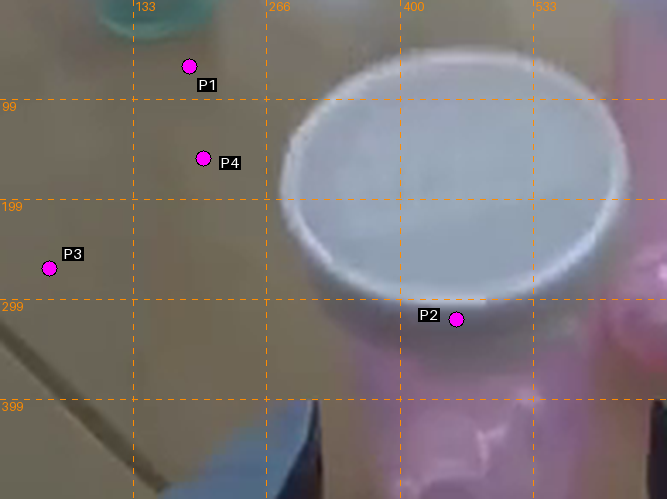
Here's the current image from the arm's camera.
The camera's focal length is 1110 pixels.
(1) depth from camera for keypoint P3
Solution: 16.4 cm
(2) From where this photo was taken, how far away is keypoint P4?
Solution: 17.5 cm
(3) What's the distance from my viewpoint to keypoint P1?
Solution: 18.9 cm
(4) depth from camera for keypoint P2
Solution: 7.7 cm
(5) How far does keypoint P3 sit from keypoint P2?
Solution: 10.0 cm
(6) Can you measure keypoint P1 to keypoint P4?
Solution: 2.3 cm
